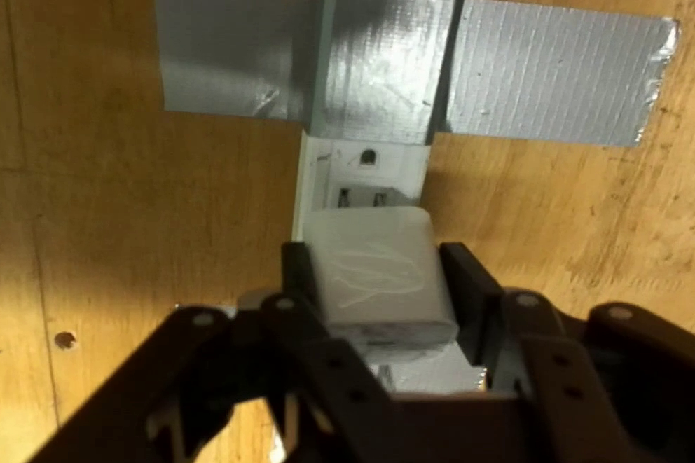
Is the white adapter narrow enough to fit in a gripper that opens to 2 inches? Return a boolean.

True

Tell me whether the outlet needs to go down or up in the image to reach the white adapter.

Down.

